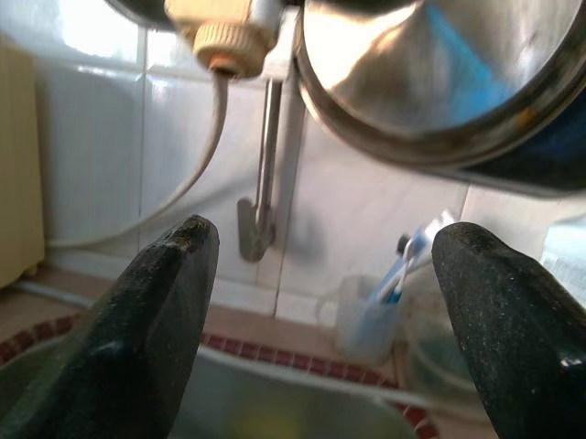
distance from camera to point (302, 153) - 419 millimetres
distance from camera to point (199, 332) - 84 millimetres
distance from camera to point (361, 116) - 339 millimetres
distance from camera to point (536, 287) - 67 millimetres
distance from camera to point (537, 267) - 73 millimetres
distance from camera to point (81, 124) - 452 millimetres
